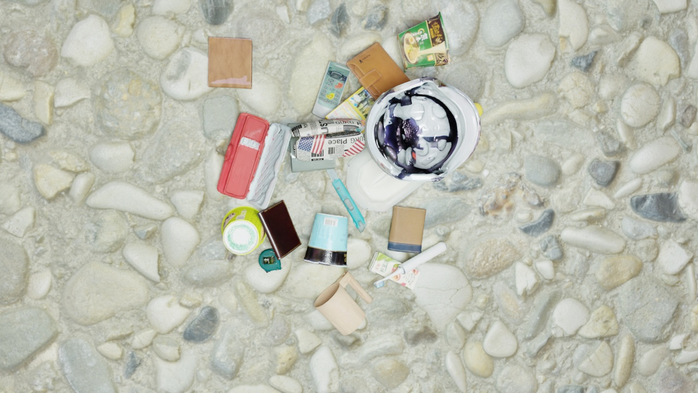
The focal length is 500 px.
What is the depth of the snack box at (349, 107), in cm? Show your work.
Endpoints: (326, 119), (364, 88)
Real size ≈ 11.5 cm
Apparent size = √((364 - 326)² + (119 - 88)²) = 49 px
Distance = focal length · real size / apparent size = 500 · 11.5 / 49 = 117.3 cm
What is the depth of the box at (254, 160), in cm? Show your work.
Endpoints: (265, 119), (238, 199)
Real size ≈ 19.7 cm
Apparent size = √((265 - 238)² + (199 - 119)²) = 84 px
Distance = focal length · real size / apparent size = 500 · 19.7 / 84 = 117.3 cm
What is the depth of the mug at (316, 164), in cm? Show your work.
Endpoints: (299, 123), (299, 172)
Real size ≈ 11.6 cm
Apparent size = 172 - 123 = 49 px
Distance = focal length · real size / apparent size = 500 · 11.6 / 49 = 118.4 cm
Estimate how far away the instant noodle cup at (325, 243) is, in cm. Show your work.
Endpoints: (326, 213), (326, 265)
Real size ≈ 12.4 cm
Apparent size = 265 - 213 = 52 px
Distance = focal length · real size / apparent size = 500 · 12.4 / 52 = 119.2 cm
